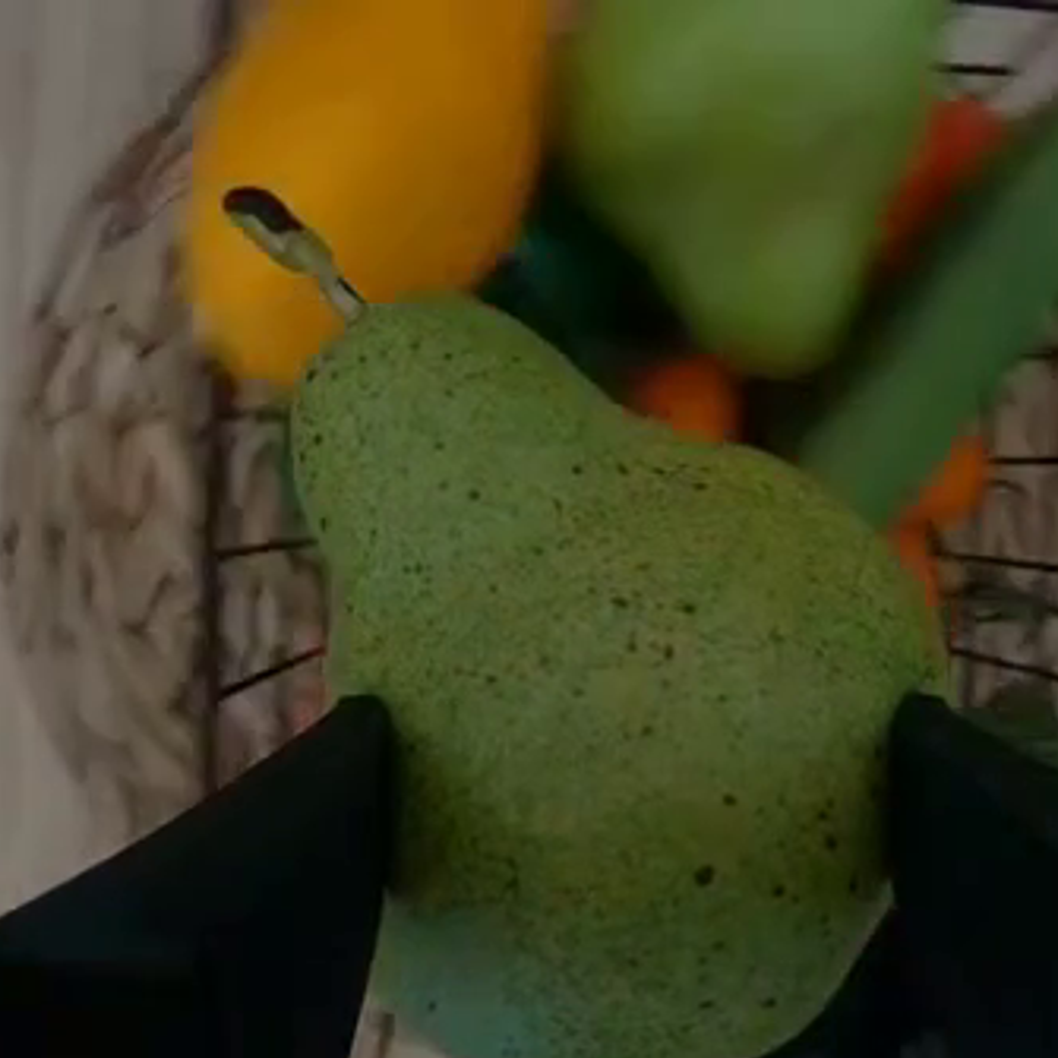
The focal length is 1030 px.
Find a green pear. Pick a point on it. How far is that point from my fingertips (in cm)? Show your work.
Where the fingertips would meet: at (647, 756), depth ≈ 11.0 cm
Green pear: at (746, 99), depth ≈ 18.6 cm
Ahead = object depth − fingertip depth = 18.6 − 11.0 = 7.6 cm
Right of the fingertips ≈ 2.5 cm
Down from the fingertips ≈ -10.7 cm
Straight-line distance = √(ahead² + right² + down²) = √(7.6² + 2.5² + (-10.7)²) = 13.4 cm
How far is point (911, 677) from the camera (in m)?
0.103
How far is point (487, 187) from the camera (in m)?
0.179
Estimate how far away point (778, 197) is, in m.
0.195
